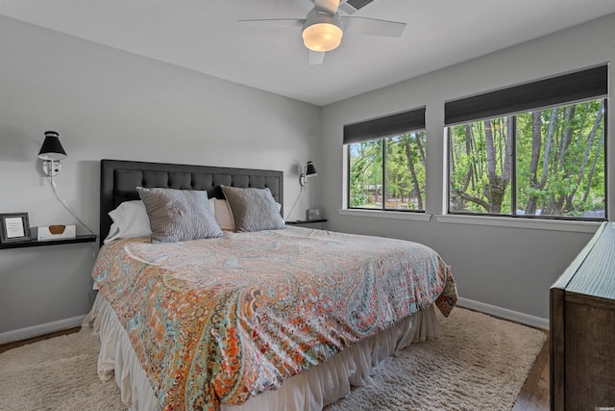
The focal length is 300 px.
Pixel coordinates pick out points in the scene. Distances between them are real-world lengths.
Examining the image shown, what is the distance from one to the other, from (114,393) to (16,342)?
135 cm

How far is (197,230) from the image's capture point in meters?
2.60

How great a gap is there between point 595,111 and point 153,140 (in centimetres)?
401

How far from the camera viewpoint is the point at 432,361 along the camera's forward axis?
2.05m

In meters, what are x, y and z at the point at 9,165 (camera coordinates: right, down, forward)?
(-2.33, -0.32, 2.36)

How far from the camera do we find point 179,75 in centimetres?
322

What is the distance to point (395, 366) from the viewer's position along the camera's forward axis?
200 centimetres

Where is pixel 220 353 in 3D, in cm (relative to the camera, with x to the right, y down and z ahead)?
(-31, 53, 108)

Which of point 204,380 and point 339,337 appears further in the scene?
point 339,337

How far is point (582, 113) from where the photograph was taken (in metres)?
2.57

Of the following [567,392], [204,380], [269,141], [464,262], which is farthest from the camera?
[269,141]

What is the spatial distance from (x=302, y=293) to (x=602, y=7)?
9.78 feet

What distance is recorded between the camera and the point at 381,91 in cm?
387

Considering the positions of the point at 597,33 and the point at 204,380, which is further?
the point at 597,33

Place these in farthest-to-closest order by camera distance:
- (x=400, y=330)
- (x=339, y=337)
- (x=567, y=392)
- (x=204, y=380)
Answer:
(x=400, y=330), (x=339, y=337), (x=204, y=380), (x=567, y=392)

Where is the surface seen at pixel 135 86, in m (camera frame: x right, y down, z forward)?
(-1.68, -1.16, 2.95)

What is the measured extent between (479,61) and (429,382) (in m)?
2.92

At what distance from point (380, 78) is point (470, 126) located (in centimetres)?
114

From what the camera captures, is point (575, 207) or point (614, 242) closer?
point (614, 242)

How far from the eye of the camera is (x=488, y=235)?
2.96 metres

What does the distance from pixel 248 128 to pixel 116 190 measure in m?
1.68

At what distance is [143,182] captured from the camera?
2.94m

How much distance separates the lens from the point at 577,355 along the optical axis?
57 cm
